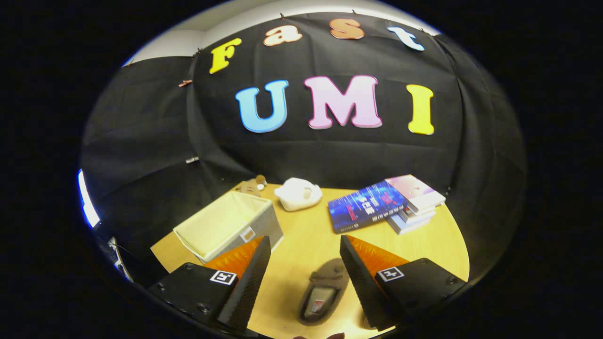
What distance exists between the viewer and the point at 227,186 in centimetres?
106.1

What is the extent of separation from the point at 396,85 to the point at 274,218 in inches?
33.17

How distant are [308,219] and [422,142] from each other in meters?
0.721

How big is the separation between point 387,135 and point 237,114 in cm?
83.6

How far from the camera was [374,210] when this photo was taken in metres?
0.455

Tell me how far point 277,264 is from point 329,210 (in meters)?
0.287

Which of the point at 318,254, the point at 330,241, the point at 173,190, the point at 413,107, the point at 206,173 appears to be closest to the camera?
the point at 318,254

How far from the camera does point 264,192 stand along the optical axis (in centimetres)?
82.3

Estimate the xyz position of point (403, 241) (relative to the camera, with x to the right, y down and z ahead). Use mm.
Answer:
(312, 242, 377)

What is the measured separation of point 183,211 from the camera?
813 millimetres

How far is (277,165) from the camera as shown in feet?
2.905

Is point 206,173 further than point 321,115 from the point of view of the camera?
Yes

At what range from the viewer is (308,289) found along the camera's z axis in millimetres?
278

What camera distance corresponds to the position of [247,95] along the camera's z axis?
72.0 centimetres

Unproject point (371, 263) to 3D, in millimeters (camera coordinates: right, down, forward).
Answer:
(46, 71, 84)

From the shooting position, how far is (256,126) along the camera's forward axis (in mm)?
800

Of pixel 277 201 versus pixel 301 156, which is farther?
pixel 301 156

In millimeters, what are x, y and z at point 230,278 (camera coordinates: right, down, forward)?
(-43, 68, 61)

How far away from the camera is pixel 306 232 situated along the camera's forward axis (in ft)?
1.612

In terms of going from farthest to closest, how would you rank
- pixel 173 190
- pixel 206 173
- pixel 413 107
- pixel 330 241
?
1. pixel 206 173
2. pixel 173 190
3. pixel 413 107
4. pixel 330 241

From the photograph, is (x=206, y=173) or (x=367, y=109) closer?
(x=367, y=109)

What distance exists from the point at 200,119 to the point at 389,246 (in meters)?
1.331

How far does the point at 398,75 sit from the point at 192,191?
4.992 ft
